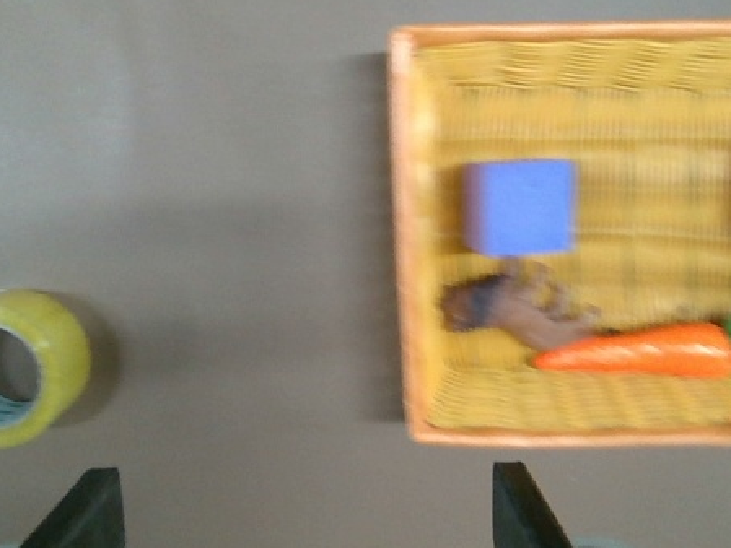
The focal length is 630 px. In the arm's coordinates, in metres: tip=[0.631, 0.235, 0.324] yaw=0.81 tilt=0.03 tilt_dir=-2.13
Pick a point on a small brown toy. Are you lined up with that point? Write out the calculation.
Small brown toy: at (512, 309)
Where the gripper would land: (347, 271)
Error right in the image ~ 0.120 m
Error up in the image ~ -0.025 m
Image right, in the arm's axes = (cos(yaw), sin(yaw)) = (cos(0.81), sin(0.81)) = (0.689, 0.724)
Image up, in the arm's axes = (-sin(yaw), cos(yaw)) = (-0.724, 0.689)
Move = error right * image right + error up * image up = 0.120 * (0.689, 0.724) + (-0.025) * (-0.724, 0.689) = (0.101, 0.070) m
New position = tip + move = (0.631, 0.235) + (0.101, 0.070) = (0.732, 0.305) m
Length of the move = sqrt(0.101**2 + 0.070**2) = 0.123 m
Lined up (within 0.02 m)? 0.123 >= 0.02, so no
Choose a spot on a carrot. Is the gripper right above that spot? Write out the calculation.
Carrot: at (637, 352)
Where the gripper would land: (347, 271)
Error right in the image ~ 0.217 m
Error up in the image ~ -0.060 m
Image right, in the arm's axes = (cos(yaw), sin(yaw)) = (cos(0.81), sin(0.81)) = (0.689, 0.724)
Image up, in the arm's axes = (-sin(yaw), cos(yaw)) = (-0.724, 0.689)
Move = error right * image right + error up * image up = 0.217 * (0.689, 0.724) + (-0.060) * (-0.724, 0.689) = (0.193, 0.116) m
New position = tip + move = (0.631, 0.235) + (0.193, 0.116) = (0.824, 0.351) m
Length of the move = sqrt(0.193**2 + 0.116**2) = 0.225 m
Lined up (within 0.02 m)? 0.225 >= 0.02, so no
